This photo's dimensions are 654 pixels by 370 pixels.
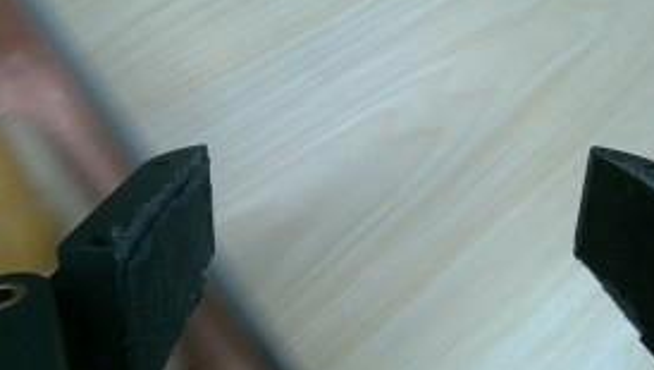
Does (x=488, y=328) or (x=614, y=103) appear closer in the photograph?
(x=488, y=328)

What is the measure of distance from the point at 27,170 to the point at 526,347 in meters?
0.22

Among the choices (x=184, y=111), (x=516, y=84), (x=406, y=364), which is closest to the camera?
(x=406, y=364)

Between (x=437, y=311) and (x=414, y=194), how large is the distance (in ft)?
0.17

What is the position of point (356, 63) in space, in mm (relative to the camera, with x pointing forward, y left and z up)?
(250, -15, 60)

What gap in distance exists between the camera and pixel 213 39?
246mm

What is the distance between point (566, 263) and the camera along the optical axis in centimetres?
22.9

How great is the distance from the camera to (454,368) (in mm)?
210

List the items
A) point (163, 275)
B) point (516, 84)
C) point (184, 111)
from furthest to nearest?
point (516, 84) → point (184, 111) → point (163, 275)

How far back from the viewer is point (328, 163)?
23.2 cm

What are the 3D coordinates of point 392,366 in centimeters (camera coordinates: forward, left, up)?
(20.8, -2.6, -7.1)

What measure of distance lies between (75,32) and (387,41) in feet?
0.49

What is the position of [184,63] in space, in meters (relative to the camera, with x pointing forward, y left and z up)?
(0.240, 0.066, 0.057)

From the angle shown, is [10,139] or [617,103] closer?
[10,139]

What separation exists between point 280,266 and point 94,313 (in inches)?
5.88

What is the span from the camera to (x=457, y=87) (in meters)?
0.25

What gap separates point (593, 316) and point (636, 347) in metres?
0.02

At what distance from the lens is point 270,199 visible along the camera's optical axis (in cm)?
22.4

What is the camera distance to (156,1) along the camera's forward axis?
24.9 cm

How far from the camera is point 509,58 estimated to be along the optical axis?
0.859ft

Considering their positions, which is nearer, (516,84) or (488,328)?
(488,328)

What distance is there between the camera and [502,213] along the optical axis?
233 millimetres

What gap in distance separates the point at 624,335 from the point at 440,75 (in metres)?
0.14
